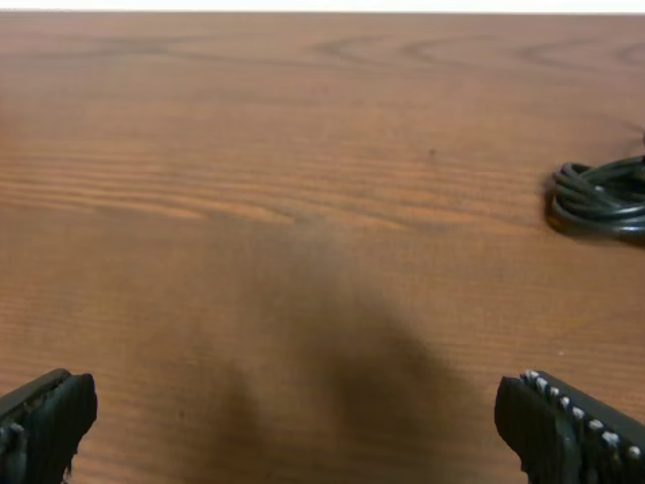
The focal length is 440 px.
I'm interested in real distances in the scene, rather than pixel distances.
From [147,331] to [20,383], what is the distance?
0.221 ft

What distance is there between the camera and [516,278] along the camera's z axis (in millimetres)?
264

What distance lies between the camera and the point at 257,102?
1.283 feet

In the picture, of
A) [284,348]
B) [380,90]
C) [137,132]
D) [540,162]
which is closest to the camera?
[284,348]

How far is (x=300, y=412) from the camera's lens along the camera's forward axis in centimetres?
21.2

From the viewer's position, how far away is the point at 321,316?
0.808 ft

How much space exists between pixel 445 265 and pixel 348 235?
6.3cm

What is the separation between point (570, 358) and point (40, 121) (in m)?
0.440

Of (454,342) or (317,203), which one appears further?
(317,203)

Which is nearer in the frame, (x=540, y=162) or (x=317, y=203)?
(x=317, y=203)

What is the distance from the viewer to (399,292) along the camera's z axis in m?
0.258

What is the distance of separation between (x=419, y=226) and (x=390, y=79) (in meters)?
0.189

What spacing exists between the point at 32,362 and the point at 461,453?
22.3cm

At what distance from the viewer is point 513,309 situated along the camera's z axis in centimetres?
25.0

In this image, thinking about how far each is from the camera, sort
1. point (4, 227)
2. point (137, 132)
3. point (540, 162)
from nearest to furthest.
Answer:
point (4, 227) < point (540, 162) < point (137, 132)

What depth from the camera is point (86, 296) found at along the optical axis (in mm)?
254

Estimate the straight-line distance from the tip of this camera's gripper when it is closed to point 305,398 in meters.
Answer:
0.128

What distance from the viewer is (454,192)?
1.030ft

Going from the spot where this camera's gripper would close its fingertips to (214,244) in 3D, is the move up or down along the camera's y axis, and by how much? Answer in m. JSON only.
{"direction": "up", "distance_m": 0.033}

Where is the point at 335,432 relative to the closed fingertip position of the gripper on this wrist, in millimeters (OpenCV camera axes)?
(12, 56, 111)

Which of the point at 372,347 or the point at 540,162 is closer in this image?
the point at 372,347

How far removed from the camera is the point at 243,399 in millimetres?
215

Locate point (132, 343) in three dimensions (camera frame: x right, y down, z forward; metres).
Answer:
(-0.105, 0.056, 0.234)

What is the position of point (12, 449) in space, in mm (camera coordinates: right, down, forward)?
(-51, 34, 68)

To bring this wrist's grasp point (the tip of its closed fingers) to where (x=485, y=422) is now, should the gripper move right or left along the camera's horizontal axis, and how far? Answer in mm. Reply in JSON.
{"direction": "right", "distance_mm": 83}

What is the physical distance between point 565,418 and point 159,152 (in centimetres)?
33.4

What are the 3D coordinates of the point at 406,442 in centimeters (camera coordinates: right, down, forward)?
(3.9, 9.3, 20.3)
